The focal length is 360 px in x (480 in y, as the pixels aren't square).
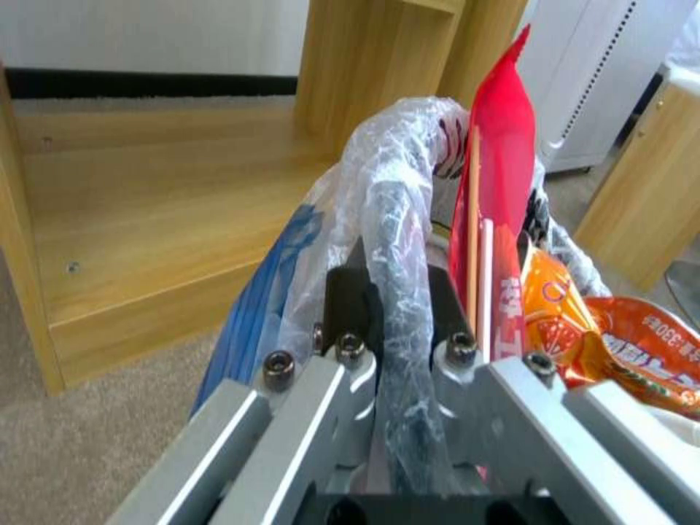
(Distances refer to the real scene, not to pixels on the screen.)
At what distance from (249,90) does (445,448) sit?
47.33 inches

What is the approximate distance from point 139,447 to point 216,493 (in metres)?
0.47

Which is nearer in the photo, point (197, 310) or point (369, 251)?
point (369, 251)

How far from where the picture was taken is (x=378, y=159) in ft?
0.47

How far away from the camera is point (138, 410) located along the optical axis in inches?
18.61

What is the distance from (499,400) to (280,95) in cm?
126.3

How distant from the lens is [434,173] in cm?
17.3

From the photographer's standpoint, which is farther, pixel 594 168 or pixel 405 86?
pixel 594 168

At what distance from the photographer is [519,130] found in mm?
159

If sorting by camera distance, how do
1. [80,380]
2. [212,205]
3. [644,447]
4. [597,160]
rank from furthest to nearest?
1. [597,160]
2. [212,205]
3. [80,380]
4. [644,447]

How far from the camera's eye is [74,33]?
81.9 cm

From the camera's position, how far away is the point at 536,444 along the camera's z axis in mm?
69

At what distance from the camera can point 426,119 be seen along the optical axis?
16.1 centimetres

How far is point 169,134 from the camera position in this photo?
0.72 meters

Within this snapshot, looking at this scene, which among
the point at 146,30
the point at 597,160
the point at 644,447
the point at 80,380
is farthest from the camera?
the point at 597,160

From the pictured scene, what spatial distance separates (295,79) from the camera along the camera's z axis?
1236 mm

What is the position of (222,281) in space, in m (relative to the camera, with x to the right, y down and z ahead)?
(-0.193, 0.018, 0.542)

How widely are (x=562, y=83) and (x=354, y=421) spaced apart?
1486 millimetres

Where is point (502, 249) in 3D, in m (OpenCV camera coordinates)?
(0.066, -0.006, 0.153)

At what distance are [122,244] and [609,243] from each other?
51.30 inches

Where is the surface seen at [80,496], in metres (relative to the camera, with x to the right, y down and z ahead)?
(-0.303, 0.196, 0.399)

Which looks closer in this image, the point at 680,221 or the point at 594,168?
the point at 680,221

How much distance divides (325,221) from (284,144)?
0.72 metres
